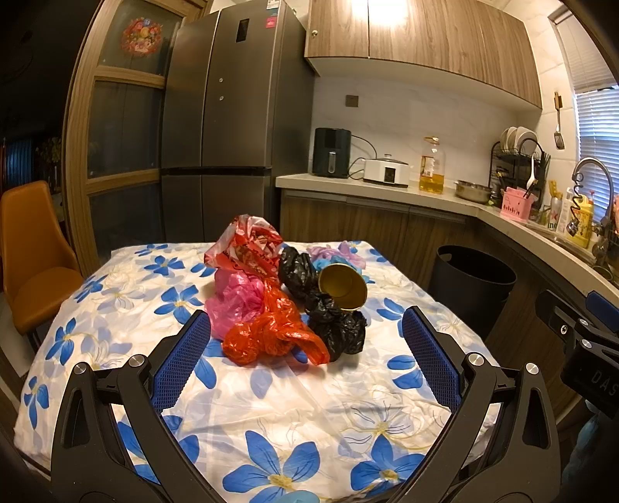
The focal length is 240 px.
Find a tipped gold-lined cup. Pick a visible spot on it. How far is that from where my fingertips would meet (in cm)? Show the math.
Where the fingertips would meet: at (306, 308), depth ~ 13.1 cm
Tipped gold-lined cup: at (344, 286), depth ~ 34.9 cm
Ahead = object depth - fingertip depth = 34.9 - 13.1 = 21.8 cm
Right of the fingertips ~ 5.7 cm
Down from the fingertips ~ 2.6 cm
Distance = sqrt(ahead**2 + right**2 + down**2) = sqrt(21.8**2 + 5.7**2 + 2.6**2) = 22.7 cm
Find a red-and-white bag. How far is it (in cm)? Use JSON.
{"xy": [248, 248], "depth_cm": 35.0}
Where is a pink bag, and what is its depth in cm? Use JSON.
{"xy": [236, 298], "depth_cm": 30.1}
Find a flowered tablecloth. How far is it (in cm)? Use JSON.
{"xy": [310, 418], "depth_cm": 20.4}
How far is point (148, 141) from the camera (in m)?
1.09
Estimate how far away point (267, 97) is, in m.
0.86
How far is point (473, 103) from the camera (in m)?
1.10
